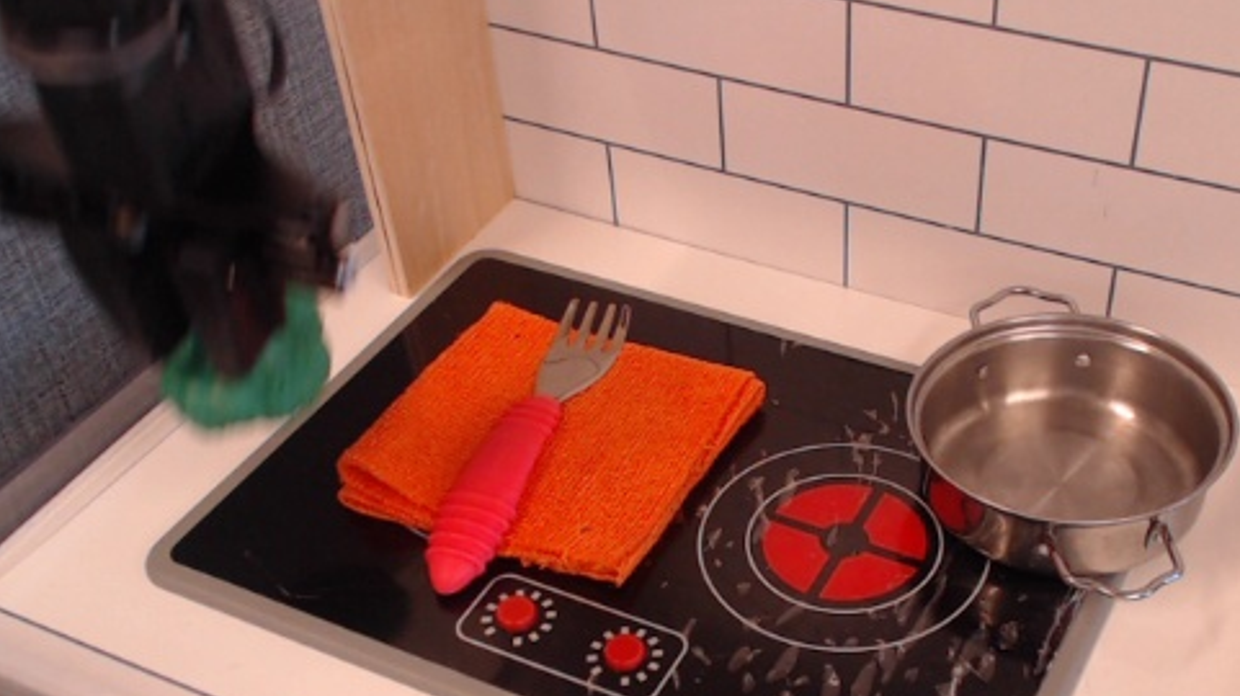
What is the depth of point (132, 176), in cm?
38.8
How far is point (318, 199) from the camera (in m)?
0.393
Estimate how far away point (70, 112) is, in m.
0.376
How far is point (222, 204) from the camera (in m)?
0.392
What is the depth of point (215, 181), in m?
0.397
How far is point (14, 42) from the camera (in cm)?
35.7
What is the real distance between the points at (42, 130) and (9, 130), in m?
0.009
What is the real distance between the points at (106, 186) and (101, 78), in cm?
3.7
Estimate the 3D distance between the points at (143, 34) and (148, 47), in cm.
0.3
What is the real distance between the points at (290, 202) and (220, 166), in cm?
2.5
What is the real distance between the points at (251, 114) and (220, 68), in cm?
1.8
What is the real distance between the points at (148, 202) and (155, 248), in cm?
2.8
